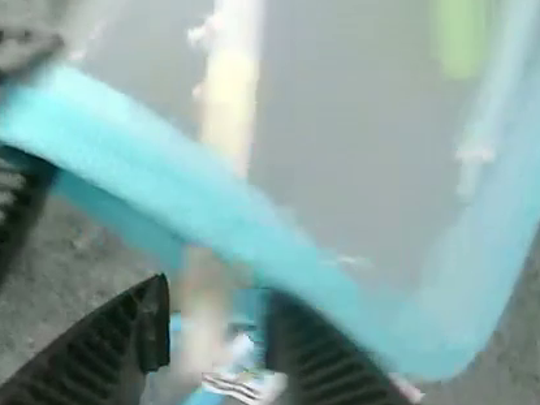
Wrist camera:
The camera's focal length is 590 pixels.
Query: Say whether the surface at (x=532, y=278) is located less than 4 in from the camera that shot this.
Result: No
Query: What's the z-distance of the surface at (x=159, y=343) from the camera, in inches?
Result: 4.6 in
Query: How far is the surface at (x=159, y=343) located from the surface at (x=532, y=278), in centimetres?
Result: 17.5 cm
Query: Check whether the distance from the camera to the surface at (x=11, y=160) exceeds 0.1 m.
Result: Yes
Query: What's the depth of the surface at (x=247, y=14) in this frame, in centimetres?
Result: 20.2 cm
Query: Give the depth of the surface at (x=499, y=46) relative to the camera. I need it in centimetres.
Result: 21.9 cm
